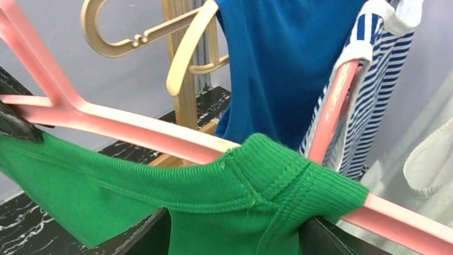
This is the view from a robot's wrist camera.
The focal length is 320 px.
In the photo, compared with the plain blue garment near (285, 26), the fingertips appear lower.
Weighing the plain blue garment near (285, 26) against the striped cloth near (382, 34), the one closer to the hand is the striped cloth.
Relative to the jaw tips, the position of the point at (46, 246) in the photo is lower.
